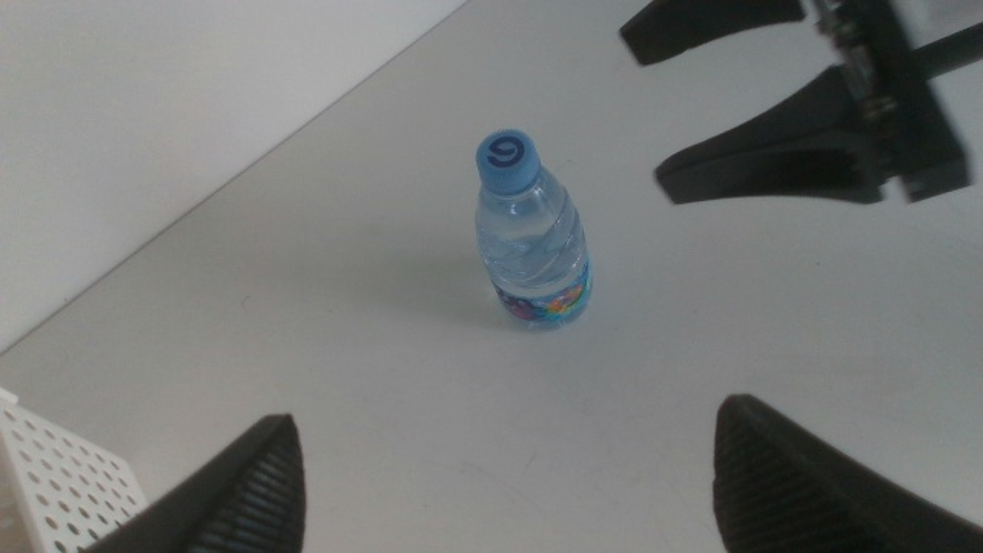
- How far forward of the tool tip is the bottle, along the tool axis in centimeters? A rough figure will do.
- 26 cm
- How far forward of the tool tip is the blue cap, along the tool axis in centimeters? A rough figure will do.
- 25 cm
- Is the bottle right of the gripper or left of it?
- right
